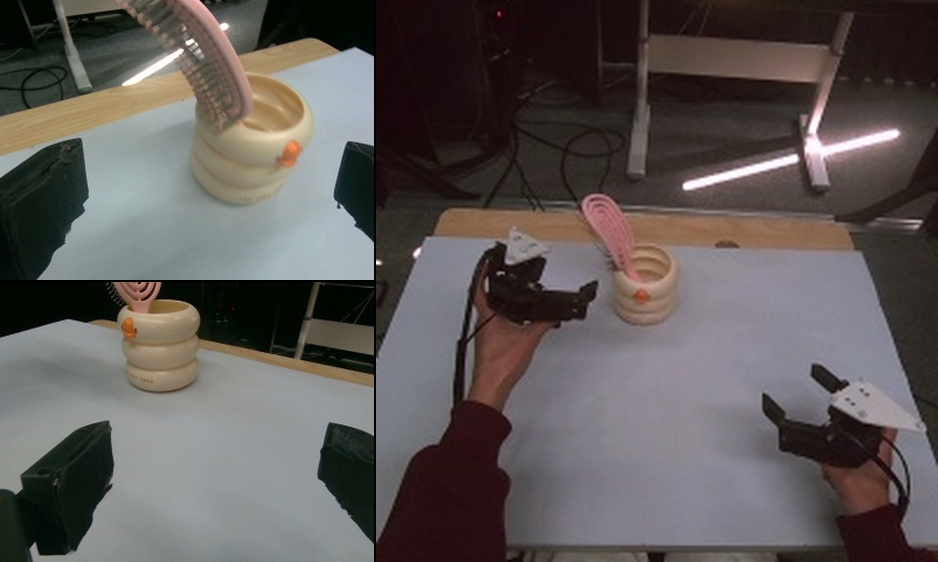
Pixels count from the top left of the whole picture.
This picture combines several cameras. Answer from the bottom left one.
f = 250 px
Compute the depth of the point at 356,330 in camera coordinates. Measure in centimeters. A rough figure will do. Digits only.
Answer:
140
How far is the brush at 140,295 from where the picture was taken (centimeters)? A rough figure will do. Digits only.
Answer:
30
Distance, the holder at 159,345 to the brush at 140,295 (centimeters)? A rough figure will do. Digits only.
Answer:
6
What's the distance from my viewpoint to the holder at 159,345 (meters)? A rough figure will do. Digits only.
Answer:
0.30
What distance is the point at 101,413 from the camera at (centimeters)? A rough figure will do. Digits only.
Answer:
30
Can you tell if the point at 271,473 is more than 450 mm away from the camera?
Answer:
no
